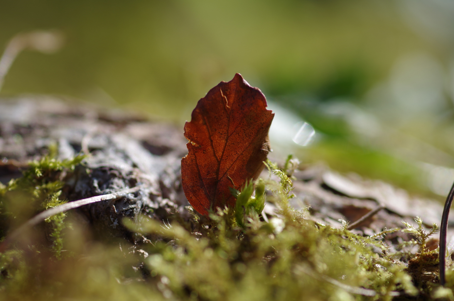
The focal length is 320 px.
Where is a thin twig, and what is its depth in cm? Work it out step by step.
Position in the image: (345, 286)
Opposite edges: (299, 269), (401, 294)
Size in pixels = sqrt((401 - 299)**2 + (294 - 269)**2) = 105 px
Real size ~ 1.8 cm
Depth = focal length * real size / size in pixels = 320 * 1.8 / 105 = 5.5 cm
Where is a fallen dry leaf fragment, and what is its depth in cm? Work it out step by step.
Position in the image: (225, 144)
Opposite edges: (200, 212), (246, 82)
Size in pixels = sqrt((246 - 200)**2 + (212 - 82)**2) = 138 px
Real size ~ 3.1 cm
Depth = focal length * real size / size in pixels = 320 * 3.1 / 138 = 7.2 cm
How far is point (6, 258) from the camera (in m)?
0.062
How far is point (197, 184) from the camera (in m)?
0.073
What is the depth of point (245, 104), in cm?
7.0
